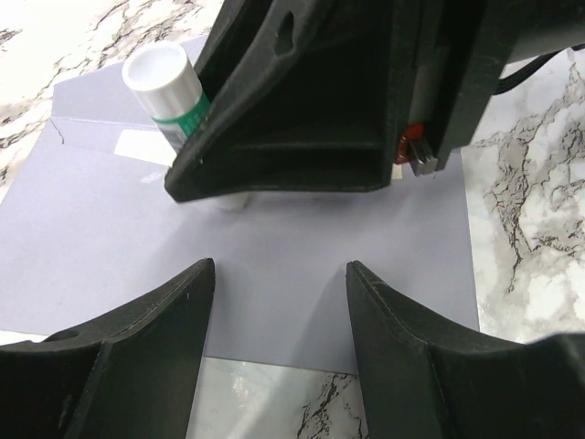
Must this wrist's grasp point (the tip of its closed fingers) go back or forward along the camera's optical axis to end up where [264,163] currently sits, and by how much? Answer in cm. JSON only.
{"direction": "back", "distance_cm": 2.0}

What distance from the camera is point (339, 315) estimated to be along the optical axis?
14.7cm

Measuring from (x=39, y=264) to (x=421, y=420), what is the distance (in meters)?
0.17

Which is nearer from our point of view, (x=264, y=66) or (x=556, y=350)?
(x=556, y=350)

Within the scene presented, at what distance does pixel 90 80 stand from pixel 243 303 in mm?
162

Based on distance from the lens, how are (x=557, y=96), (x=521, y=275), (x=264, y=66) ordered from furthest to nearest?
(x=557, y=96) → (x=521, y=275) → (x=264, y=66)

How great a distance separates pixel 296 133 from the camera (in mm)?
113

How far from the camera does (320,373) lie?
0.14 meters

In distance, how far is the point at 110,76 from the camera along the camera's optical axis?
208mm

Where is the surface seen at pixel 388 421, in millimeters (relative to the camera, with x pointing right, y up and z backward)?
(22, -46, -83)

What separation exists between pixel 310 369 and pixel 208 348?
4.1cm

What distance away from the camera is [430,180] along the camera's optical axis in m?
0.18

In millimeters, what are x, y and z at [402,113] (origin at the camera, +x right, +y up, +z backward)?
(30, 30, -98)

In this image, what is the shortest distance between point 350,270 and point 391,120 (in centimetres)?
6.1

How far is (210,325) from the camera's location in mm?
145

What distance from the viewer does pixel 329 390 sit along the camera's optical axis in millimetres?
135

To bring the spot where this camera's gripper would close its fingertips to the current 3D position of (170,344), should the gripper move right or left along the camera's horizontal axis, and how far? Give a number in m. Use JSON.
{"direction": "left", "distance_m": 0.027}

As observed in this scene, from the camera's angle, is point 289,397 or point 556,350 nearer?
point 556,350

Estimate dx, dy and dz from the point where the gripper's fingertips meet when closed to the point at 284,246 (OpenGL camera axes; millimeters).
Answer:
(2, 9, -11)

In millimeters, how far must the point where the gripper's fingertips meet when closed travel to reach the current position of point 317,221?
31

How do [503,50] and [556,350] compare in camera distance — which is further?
[503,50]

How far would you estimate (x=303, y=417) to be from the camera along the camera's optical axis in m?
0.13

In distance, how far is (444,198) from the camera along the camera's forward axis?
0.564 ft

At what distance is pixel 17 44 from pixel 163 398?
0.803ft

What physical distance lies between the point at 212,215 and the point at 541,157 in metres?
0.17

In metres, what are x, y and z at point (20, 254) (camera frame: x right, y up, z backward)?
(-0.123, -0.014, -0.158)

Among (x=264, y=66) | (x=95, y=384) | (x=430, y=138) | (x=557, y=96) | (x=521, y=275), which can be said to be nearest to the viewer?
(x=95, y=384)
